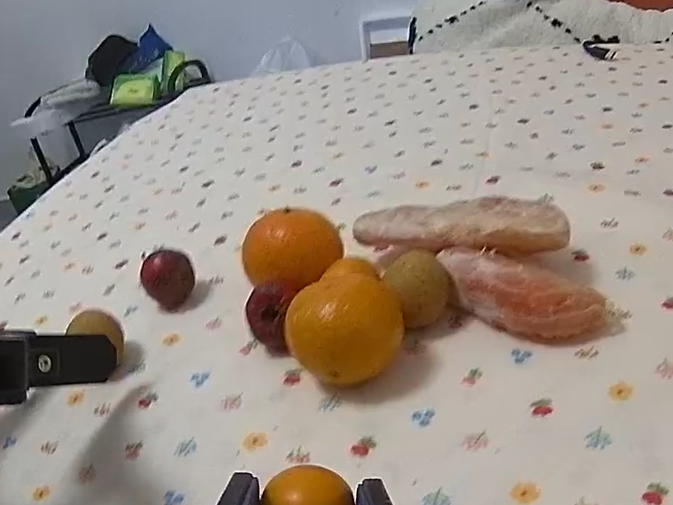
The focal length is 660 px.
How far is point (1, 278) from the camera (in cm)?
38.0
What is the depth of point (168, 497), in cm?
20.9
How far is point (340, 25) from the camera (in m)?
1.75
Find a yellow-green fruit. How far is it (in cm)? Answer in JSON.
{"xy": [418, 277], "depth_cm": 23.6}
